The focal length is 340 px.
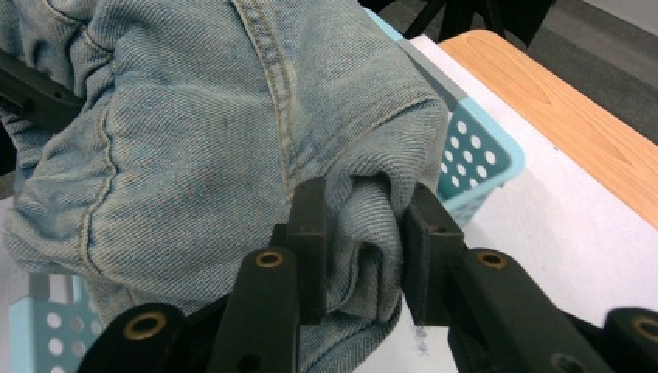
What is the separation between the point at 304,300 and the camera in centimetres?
7.5

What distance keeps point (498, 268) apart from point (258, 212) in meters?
0.077

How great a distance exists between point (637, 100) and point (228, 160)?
64.04 inches

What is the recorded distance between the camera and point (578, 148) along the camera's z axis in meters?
0.326

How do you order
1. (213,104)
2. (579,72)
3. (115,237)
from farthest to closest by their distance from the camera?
(579,72), (213,104), (115,237)

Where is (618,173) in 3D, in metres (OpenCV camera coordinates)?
(0.266, -0.013, 0.306)

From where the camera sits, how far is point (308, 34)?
13.7 centimetres

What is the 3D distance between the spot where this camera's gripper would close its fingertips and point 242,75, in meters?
0.073

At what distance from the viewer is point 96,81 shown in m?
0.114

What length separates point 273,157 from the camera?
0.423 feet

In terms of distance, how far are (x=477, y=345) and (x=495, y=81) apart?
1.278 feet

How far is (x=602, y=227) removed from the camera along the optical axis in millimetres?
260

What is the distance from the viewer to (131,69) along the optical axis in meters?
0.112

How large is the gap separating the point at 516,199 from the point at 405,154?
0.765 feet

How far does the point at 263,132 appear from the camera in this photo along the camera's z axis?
13.1 centimetres

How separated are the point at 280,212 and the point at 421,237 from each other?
59mm

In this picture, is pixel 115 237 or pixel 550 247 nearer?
pixel 115 237

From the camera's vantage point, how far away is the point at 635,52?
1345mm

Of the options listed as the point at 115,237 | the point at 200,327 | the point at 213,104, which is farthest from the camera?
the point at 213,104

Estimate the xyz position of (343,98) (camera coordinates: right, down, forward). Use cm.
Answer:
(0.5, -2.9, 11.0)

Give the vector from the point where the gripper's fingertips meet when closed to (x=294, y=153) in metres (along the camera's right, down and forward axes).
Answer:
(-0.022, -0.021, 0.016)

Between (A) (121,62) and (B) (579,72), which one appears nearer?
(A) (121,62)

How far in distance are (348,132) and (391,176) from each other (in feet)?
0.085

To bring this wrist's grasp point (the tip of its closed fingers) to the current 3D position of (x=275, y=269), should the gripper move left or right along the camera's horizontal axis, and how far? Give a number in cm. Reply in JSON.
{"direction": "left", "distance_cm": 1.9}

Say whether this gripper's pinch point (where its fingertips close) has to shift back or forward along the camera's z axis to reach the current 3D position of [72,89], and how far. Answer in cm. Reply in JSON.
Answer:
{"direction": "forward", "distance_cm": 3.0}

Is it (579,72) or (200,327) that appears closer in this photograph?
(200,327)

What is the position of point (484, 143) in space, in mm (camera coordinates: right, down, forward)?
(104, -29, 221)
